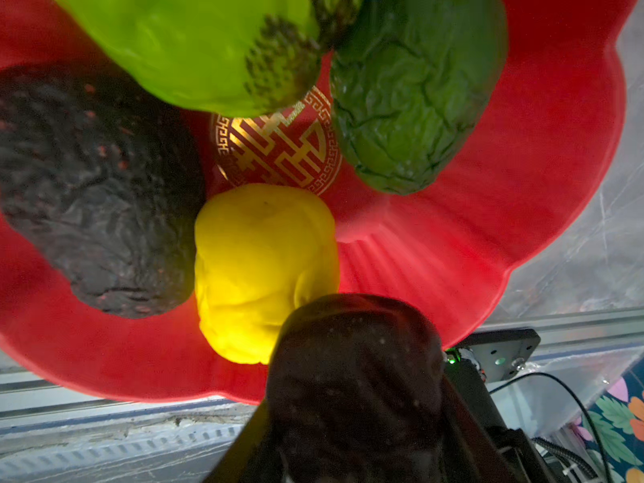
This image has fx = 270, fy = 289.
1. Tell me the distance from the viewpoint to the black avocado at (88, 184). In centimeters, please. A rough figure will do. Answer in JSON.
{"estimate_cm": 8}
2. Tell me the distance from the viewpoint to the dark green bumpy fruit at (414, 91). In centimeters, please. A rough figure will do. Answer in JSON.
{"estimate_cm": 7}
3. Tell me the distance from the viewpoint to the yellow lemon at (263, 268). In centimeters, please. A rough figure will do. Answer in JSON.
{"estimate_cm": 9}
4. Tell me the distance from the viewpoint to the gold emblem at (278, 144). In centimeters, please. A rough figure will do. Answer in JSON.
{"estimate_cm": 13}
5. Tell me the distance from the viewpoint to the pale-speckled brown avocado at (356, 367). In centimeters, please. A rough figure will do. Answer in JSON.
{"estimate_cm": 6}
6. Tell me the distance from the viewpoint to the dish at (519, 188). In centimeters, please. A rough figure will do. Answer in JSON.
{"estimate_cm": 11}
